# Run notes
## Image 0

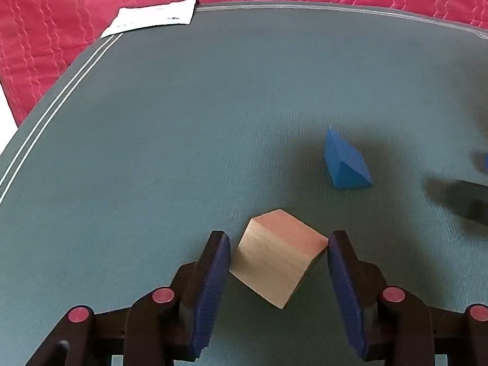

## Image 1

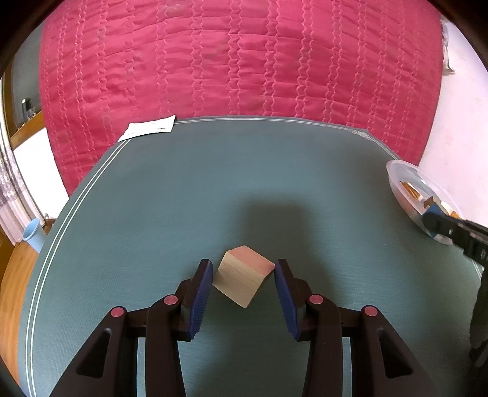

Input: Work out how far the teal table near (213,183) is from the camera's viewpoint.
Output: ~251 millimeters
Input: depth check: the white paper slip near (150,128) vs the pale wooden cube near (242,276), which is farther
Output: the white paper slip
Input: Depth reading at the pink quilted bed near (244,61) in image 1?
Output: ~382 millimeters
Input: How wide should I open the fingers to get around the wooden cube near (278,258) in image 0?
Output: ~30 millimeters
